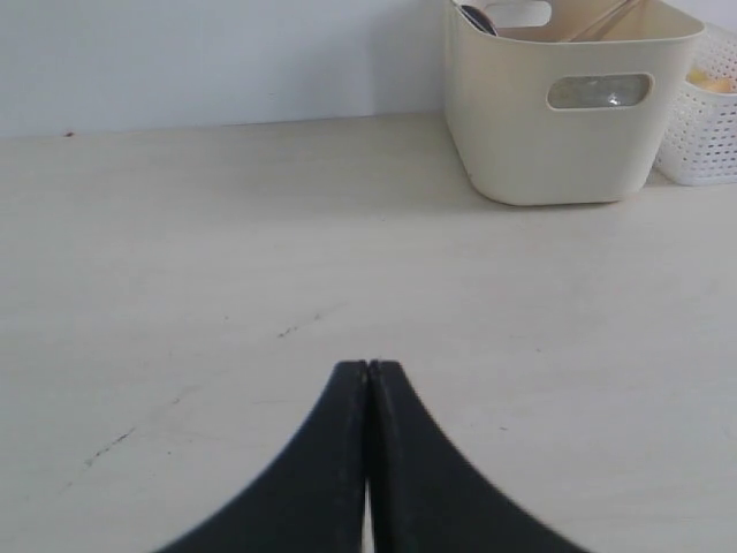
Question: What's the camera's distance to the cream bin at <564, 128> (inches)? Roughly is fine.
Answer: 17

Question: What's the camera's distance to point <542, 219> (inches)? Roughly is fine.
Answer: 19

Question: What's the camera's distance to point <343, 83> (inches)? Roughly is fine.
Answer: 25

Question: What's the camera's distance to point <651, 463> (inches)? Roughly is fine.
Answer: 11

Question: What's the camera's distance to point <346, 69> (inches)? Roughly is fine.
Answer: 25

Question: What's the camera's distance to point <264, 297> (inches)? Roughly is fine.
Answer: 16

